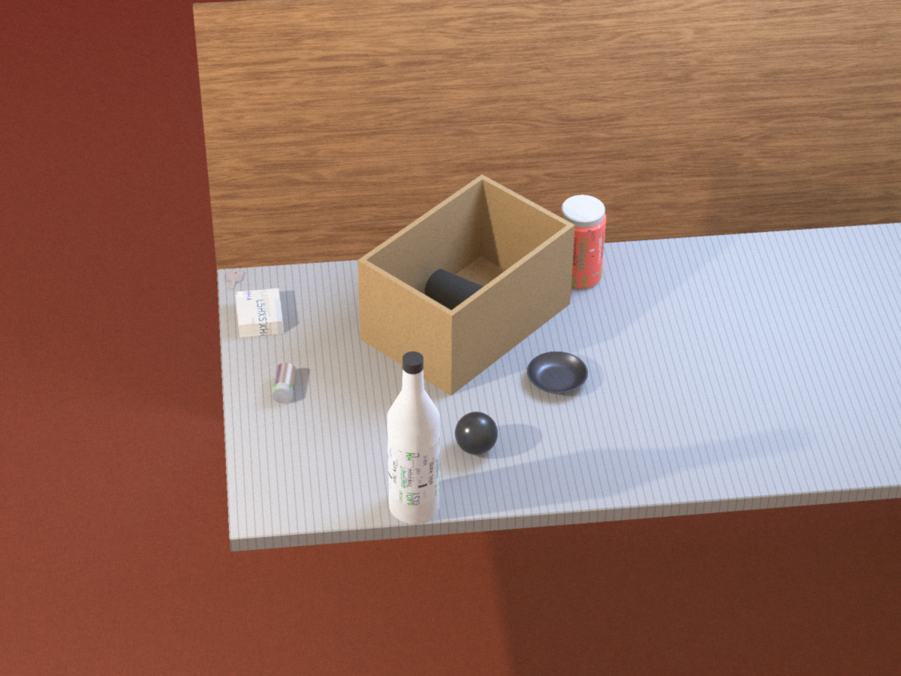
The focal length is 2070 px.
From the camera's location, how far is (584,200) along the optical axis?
3443mm

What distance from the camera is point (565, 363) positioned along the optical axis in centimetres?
335.6

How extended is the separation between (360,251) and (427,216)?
25.02 inches

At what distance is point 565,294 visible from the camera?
11.314 feet

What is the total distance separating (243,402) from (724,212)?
1.186m

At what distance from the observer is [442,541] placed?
13.196 ft

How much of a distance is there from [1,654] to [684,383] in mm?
1389

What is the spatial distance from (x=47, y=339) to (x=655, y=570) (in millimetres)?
1415

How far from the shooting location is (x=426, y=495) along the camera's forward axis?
3070 mm

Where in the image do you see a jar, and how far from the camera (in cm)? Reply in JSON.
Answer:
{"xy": [586, 238], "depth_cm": 342.4}

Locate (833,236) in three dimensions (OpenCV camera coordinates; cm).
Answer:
(66.7, -17.7, 361.3)

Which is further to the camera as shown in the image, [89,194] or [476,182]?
[89,194]

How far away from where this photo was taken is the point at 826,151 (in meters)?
3.960

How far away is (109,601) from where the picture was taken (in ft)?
12.815

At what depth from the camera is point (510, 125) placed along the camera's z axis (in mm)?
3833

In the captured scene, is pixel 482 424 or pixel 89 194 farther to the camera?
pixel 89 194

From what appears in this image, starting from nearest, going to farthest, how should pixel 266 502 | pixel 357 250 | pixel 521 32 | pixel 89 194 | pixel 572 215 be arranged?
pixel 266 502, pixel 572 215, pixel 521 32, pixel 357 250, pixel 89 194

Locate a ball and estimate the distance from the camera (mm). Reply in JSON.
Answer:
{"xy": [476, 433], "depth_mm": 3165}

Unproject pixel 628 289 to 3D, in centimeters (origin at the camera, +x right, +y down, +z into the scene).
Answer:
(30.0, -8.2, 350.4)
